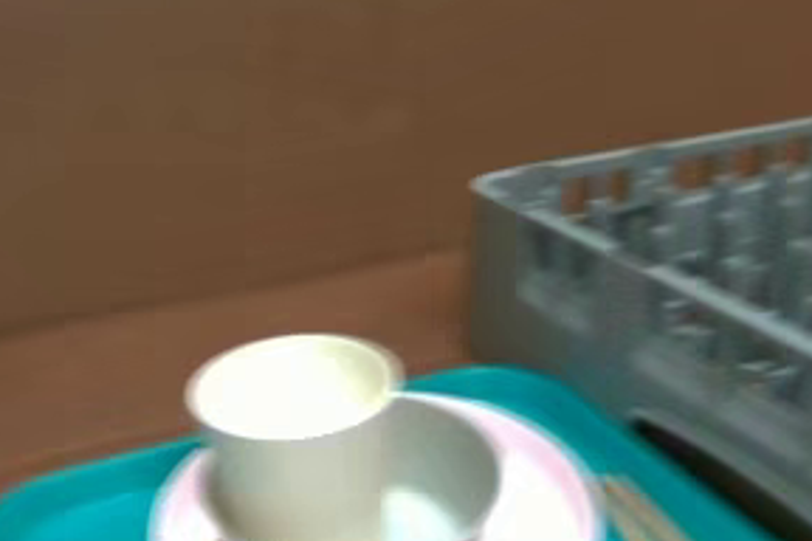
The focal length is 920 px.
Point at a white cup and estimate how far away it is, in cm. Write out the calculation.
Pixel: (291, 395)
Endpoints: (207, 437), (384, 456)
Apparent span = √((384 − 207)² + (456 − 437)²) = 178 px
Physical span ≈ 6.3 cm
Distance from the camera = focal length × physical span / apparent span = 920 × 6.3 / 178 = 32.6 cm
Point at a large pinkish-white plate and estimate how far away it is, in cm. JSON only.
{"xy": [542, 533], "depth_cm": 38.7}
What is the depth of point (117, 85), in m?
0.563
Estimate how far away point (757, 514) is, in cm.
39.3
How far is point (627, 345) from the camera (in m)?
0.455
